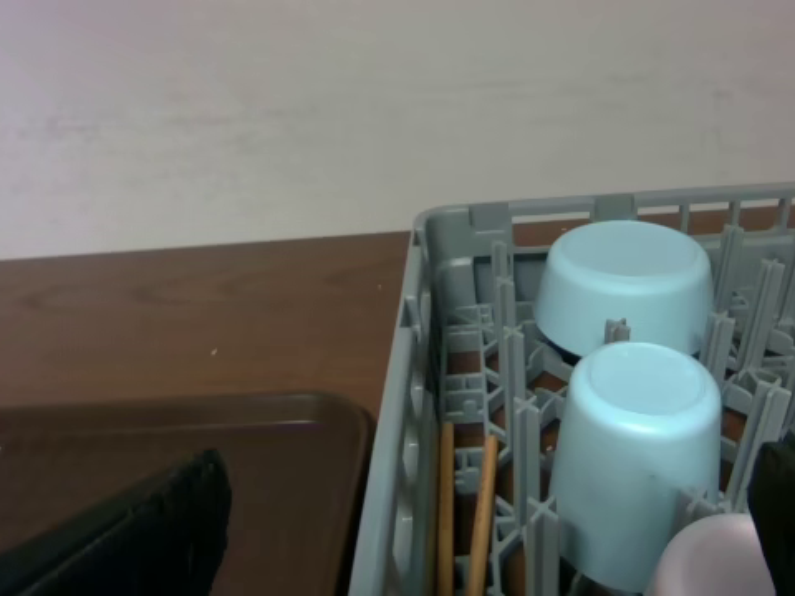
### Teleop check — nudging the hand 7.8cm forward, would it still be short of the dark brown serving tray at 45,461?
yes

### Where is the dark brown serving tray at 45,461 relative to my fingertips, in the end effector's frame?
left 271mm, then down 162mm, then forward 186mm

